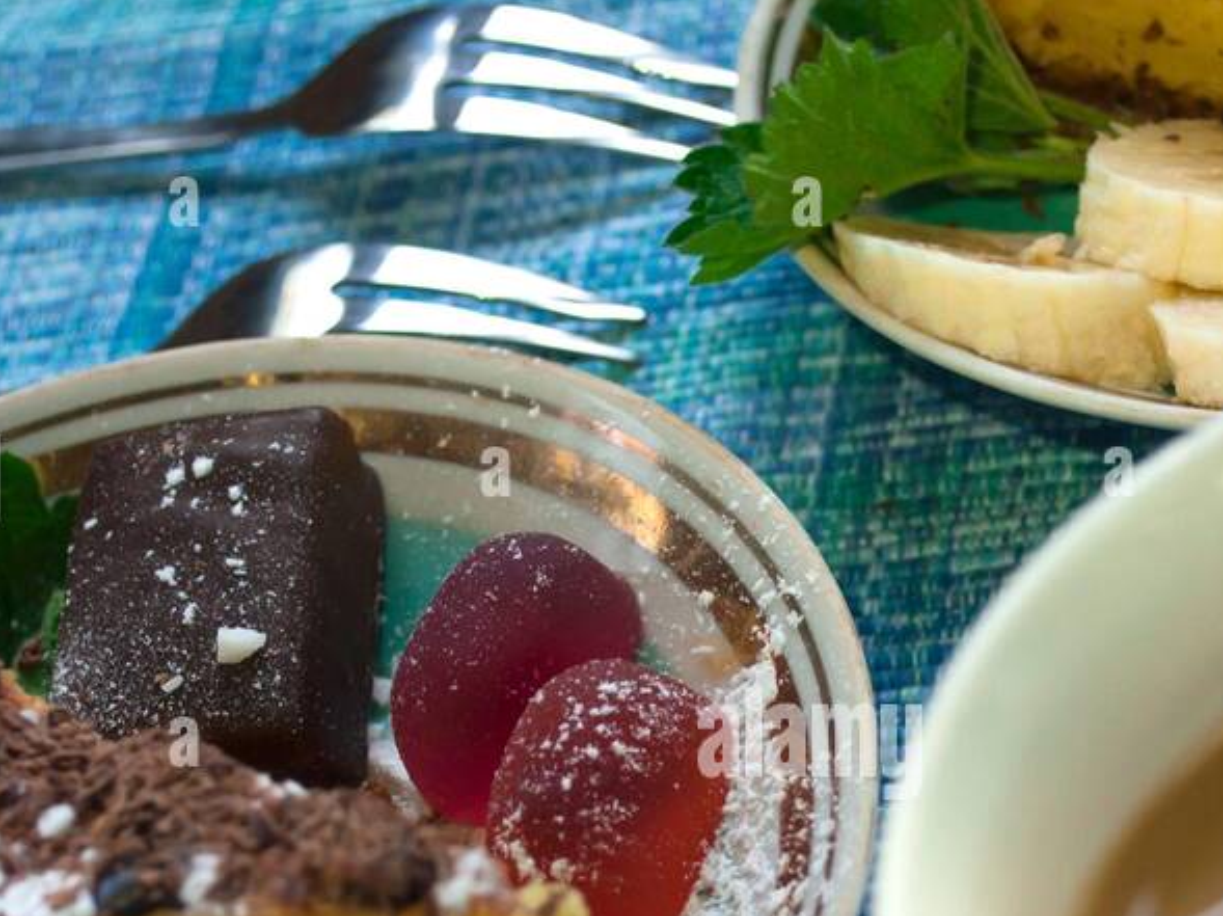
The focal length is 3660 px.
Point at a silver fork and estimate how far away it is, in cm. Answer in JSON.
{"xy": [322, 109], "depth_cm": 48.4}
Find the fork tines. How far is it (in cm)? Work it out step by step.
Pixel: (403, 273)
Edges: (204, 300), (646, 316)
Size in the image = sqrt((646 - 204)**2 + (316 - 300)**2) = 442 px
Real size ~ 5.5 cm
Distance = focal length * real size / size in the image = 3660 * 5.5 / 442 = 45.5 cm
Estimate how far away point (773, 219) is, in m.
0.42
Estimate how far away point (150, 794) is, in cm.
36.7
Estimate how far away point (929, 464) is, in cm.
42.2
